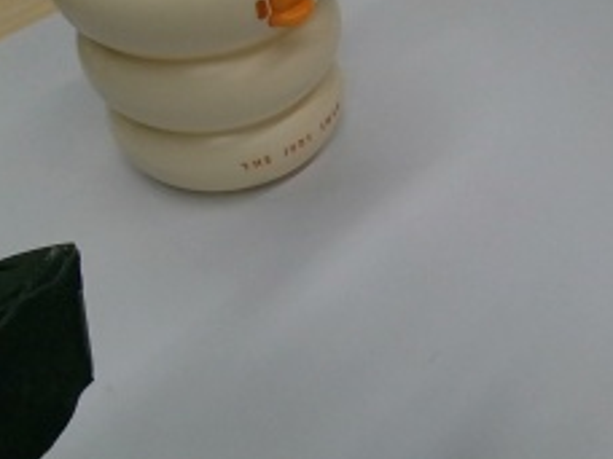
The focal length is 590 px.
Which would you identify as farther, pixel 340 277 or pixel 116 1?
pixel 340 277

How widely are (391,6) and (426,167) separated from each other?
126mm

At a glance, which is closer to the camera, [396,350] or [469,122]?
[396,350]

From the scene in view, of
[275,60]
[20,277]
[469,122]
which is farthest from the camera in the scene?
[469,122]

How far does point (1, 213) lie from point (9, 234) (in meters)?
0.015

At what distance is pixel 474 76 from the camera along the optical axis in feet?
0.943

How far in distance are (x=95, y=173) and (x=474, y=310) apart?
174 millimetres

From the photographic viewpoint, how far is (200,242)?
23.5 centimetres

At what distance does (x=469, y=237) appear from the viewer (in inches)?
8.90

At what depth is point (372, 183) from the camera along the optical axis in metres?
0.248

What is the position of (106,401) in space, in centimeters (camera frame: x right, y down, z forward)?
(-6.7, 5.8, 19.5)

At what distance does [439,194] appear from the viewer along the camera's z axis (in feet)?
0.792

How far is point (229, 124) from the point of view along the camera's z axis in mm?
218

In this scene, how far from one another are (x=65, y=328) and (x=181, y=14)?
12.5 cm

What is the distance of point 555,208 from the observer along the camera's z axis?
0.232 metres

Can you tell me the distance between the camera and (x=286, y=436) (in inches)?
7.18

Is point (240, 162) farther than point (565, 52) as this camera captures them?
No

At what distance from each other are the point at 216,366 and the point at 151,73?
0.335 ft

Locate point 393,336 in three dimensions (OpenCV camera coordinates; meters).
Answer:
(0.031, 0.038, 0.202)

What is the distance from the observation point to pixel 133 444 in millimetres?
185

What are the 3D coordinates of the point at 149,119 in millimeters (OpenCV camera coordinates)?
(-57, -40, 218)

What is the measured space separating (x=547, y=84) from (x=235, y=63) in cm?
16.1

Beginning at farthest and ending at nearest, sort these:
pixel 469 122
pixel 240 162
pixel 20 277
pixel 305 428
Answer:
pixel 469 122 → pixel 240 162 → pixel 305 428 → pixel 20 277
